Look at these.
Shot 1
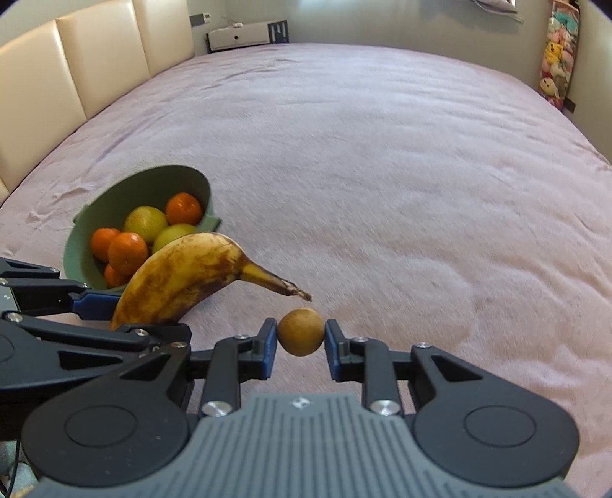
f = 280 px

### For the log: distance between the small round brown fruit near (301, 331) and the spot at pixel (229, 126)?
0.553 m

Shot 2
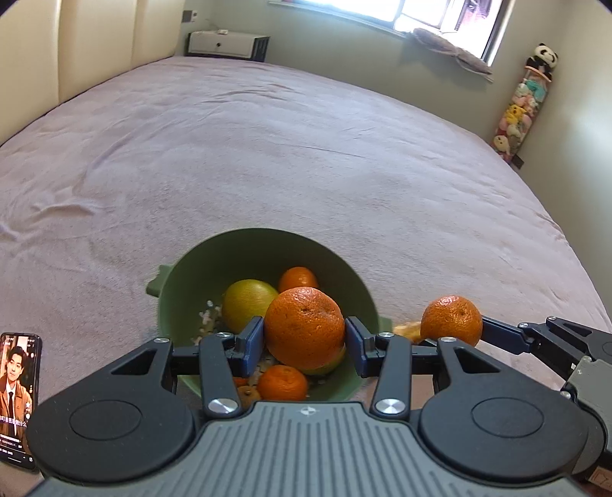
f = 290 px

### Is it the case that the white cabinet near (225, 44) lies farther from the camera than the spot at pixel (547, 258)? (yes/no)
Yes

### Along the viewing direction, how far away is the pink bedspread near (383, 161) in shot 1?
0.422 m

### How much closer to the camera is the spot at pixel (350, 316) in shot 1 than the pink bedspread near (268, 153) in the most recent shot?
0.304 m

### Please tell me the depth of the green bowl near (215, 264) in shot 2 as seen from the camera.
0.286 m

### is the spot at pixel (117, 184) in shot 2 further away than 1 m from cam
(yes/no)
No

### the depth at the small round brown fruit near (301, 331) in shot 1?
0.133 m

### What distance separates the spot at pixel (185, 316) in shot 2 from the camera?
0.258 m

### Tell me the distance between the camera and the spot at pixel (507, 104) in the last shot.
1.808 m

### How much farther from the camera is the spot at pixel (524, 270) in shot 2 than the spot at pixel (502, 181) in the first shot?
0.141 m

